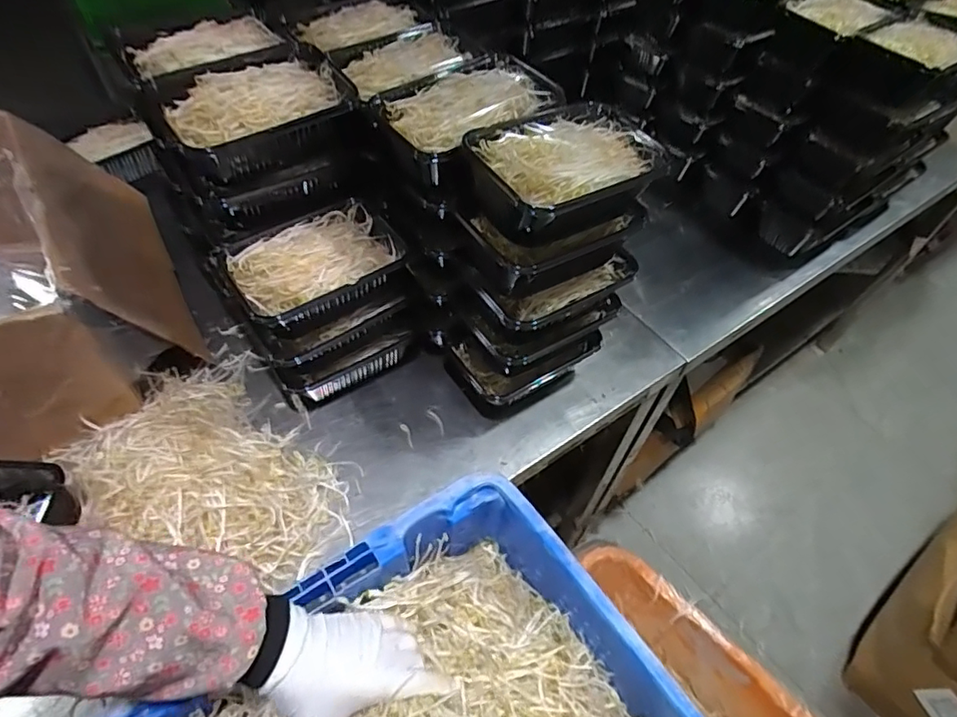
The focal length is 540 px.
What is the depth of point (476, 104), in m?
0.55
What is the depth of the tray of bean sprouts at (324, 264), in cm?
60.5
